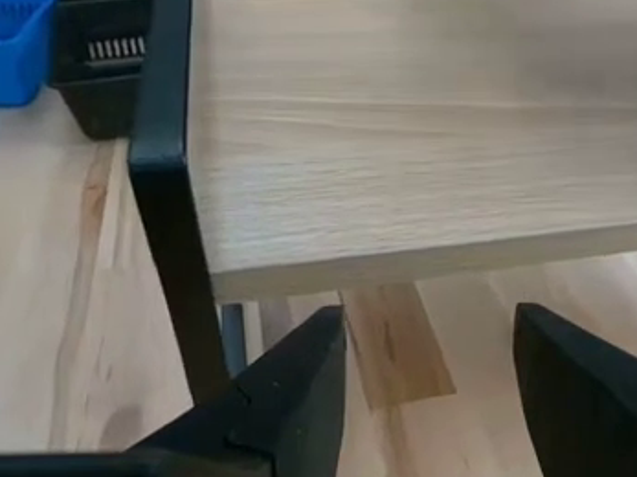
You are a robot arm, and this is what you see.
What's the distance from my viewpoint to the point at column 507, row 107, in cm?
20

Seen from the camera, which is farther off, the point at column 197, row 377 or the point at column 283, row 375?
point at column 197, row 377

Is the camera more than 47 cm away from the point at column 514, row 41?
Nope

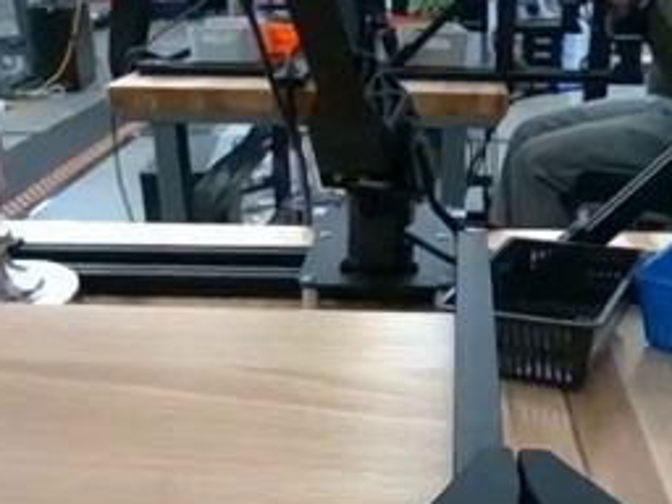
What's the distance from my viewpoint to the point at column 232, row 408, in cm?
27

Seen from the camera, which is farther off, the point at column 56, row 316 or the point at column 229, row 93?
point at column 229, row 93

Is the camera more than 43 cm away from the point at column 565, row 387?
Yep

